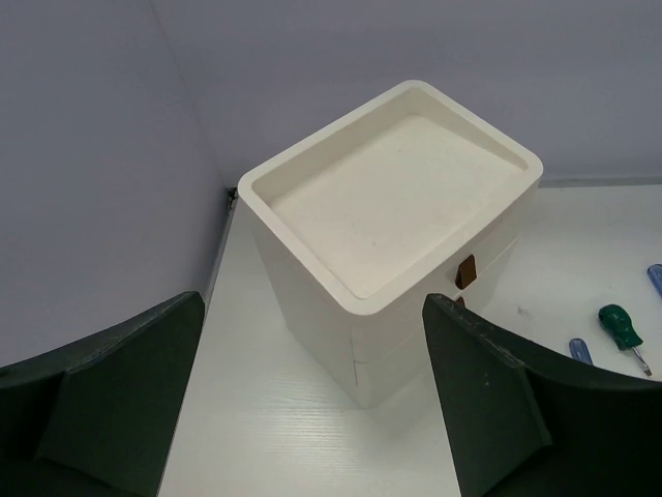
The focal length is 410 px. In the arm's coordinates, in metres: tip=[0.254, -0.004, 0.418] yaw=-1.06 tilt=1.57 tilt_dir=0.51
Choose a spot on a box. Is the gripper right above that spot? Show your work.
Box: at (396, 206)
Spot straight below the gripper: (359, 491)
Error right in the picture ≈ 0.057 m
Error up in the picture ≈ 0.214 m
Picture right, in the arm's axes = (cos(yaw), sin(yaw)) = (cos(-1.06), sin(-1.06)) = (0.489, -0.872)
Picture up, in the arm's axes = (-sin(yaw), cos(yaw)) = (0.872, 0.489)
Move = error right × picture right + error up × picture up = 0.057 × (0.489, -0.872) + 0.214 × (0.872, 0.489) = (0.214, 0.055) m
Target = tip + move = (0.254, -0.004) + (0.214, 0.055) = (0.468, 0.051) m
Distance to move = √(0.214² + 0.055²) = 0.221 m
Lined up (within 0.02 m)? 0.221 ≥ 0.02, so no
